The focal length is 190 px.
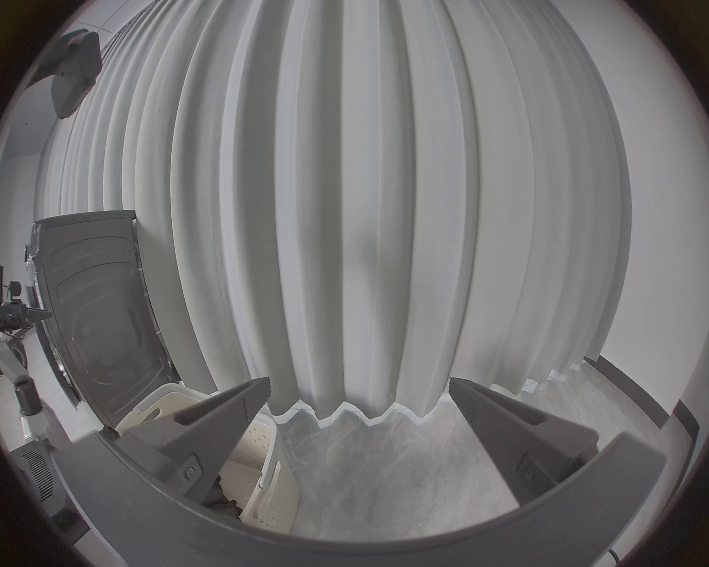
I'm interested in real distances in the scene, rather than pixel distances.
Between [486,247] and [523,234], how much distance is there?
122 mm

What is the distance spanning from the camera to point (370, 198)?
449 millimetres

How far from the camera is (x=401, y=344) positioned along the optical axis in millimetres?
598

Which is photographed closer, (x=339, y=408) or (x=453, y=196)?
(x=453, y=196)

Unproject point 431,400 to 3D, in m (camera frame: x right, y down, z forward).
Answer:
(0.278, 0.427, 0.606)

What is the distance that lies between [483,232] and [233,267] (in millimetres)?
760

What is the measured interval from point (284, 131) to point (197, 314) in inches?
24.29

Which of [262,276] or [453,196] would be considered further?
[262,276]

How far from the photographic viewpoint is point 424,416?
25.39 inches

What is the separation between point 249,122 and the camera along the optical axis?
1.218 ft

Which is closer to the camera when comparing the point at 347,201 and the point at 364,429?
the point at 347,201

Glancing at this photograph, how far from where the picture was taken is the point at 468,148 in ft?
1.253

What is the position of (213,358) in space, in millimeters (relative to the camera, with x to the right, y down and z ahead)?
(-519, 277, 577)

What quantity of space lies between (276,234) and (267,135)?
28.4 centimetres

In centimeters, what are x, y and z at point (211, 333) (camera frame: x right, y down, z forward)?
(-50.1, 17.5, 56.2)

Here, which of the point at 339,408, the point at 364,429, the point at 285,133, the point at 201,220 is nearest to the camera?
the point at 285,133

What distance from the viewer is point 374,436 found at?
0.582 m

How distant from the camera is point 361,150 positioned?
43.0 cm

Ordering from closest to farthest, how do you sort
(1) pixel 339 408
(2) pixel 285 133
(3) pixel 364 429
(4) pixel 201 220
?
1. (2) pixel 285 133
2. (4) pixel 201 220
3. (3) pixel 364 429
4. (1) pixel 339 408

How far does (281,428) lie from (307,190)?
0.819 meters

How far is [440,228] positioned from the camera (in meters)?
0.474

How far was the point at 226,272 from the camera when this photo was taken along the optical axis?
0.569m

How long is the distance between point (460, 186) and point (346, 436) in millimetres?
869
